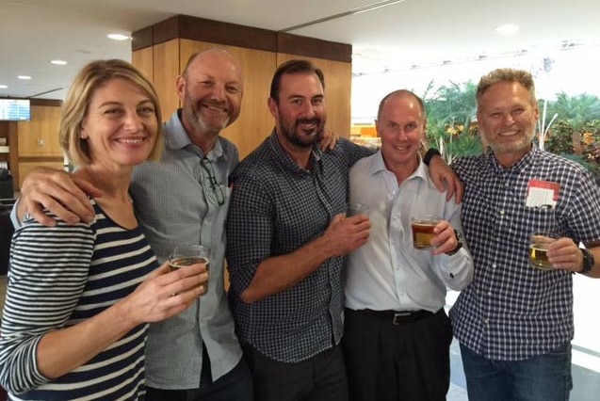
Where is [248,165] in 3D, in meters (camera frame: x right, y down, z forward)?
(-0.21, -0.14, 2.03)

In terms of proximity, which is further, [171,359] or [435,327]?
[435,327]

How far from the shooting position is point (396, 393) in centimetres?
215

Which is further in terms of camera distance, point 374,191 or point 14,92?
point 14,92

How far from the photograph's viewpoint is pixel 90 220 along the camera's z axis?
4.28 ft

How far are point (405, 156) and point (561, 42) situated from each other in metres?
4.24

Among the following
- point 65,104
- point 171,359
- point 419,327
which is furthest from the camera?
point 419,327

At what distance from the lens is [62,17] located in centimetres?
451

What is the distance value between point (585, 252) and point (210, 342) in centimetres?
142

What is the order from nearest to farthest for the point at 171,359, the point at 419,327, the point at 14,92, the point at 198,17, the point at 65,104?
the point at 65,104, the point at 171,359, the point at 419,327, the point at 198,17, the point at 14,92

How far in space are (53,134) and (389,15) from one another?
12.6 metres

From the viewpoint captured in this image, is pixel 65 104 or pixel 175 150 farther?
pixel 175 150

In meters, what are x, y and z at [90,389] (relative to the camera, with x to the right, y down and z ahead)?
(-0.55, 0.50, 1.33)

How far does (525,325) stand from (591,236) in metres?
0.43

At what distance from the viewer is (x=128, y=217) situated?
1.50 m

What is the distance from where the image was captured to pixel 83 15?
14.5ft

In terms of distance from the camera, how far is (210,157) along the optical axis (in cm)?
196

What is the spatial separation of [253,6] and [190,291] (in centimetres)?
328

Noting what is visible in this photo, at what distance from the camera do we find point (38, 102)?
44.2ft

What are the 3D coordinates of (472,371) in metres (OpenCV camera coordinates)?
(0.74, 0.74, 2.16)

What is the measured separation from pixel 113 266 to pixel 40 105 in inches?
559

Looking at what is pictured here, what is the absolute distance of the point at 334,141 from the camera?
233 centimetres

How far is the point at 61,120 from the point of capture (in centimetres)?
146
